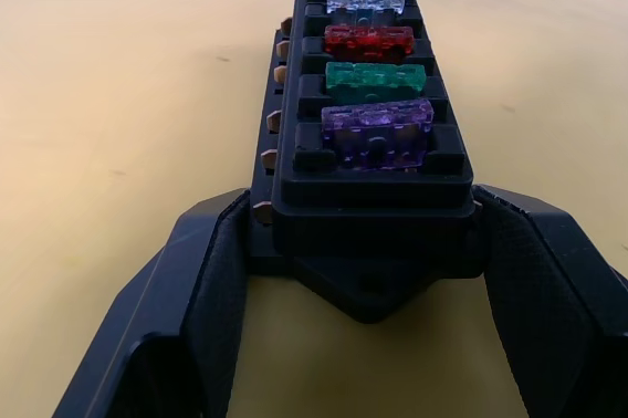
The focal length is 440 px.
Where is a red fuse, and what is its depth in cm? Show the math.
Pixel: (351, 43)
Endpoints: (325, 44), (412, 44)
Span in pixels = 412 - 325 = 87 px
True span: about 2.3 cm
Depth = focal length * true span / span in pixels = 440 * 2.3 / 87 = 11.6 cm
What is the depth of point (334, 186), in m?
0.08
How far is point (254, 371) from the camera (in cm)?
8.5
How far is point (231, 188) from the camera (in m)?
0.11
